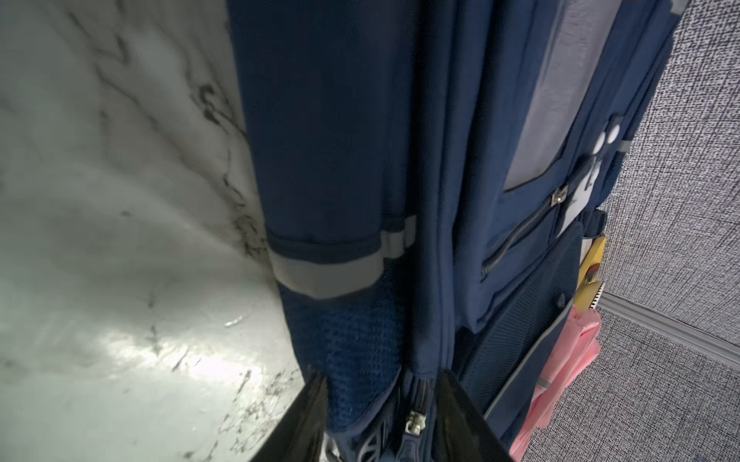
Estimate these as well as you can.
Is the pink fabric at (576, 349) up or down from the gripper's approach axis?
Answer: down
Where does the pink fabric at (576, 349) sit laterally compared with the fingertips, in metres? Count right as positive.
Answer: +0.284
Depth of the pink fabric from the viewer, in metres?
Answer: 0.361
